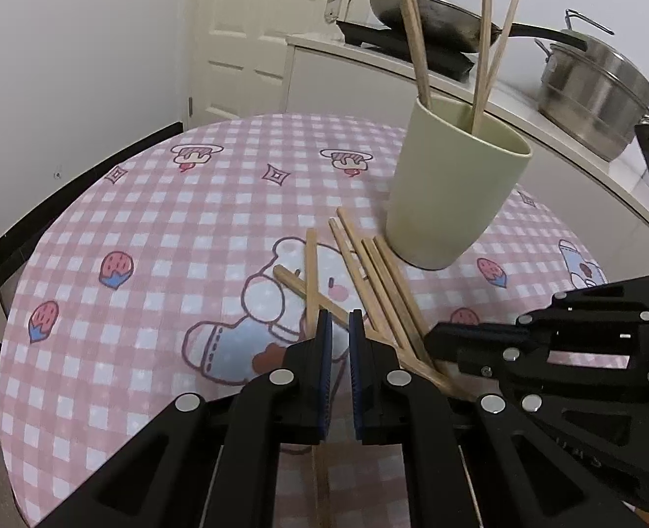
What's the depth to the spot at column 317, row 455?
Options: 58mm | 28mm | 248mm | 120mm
120mm
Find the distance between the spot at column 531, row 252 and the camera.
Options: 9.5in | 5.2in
9.5in
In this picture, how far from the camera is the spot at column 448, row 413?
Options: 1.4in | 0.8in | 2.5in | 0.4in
2.5in
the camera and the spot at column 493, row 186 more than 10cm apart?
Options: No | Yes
Yes
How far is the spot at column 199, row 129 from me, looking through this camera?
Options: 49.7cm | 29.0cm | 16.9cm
29.0cm
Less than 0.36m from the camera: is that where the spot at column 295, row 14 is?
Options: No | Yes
No
